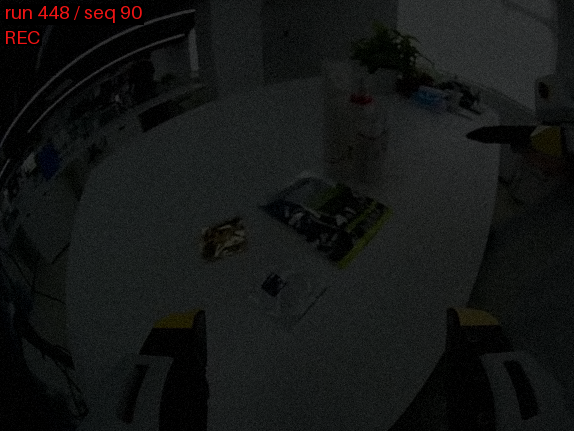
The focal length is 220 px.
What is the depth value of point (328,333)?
~174 mm

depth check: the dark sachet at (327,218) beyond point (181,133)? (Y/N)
N

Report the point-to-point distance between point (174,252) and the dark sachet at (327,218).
~213 mm

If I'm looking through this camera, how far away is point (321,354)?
~160 mm

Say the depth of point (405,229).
~246 mm

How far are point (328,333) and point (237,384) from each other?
~100 mm

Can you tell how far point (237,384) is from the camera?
~146 mm

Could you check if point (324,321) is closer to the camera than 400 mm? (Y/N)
Y

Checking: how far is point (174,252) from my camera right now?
~267 mm

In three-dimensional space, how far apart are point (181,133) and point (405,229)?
~713 mm

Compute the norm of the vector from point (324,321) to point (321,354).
~33 mm

